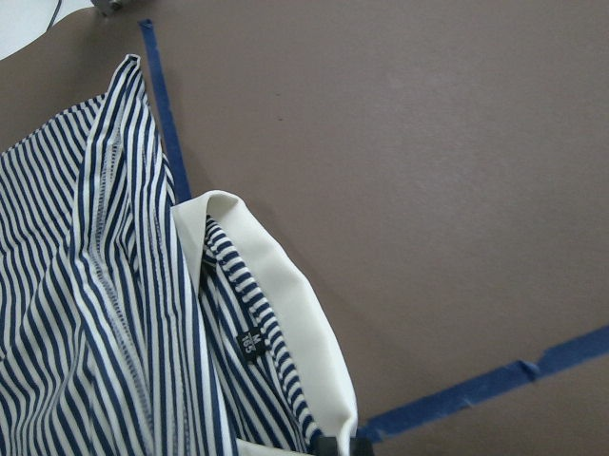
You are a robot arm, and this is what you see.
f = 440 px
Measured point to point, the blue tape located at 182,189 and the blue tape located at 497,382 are 204 mm apart.
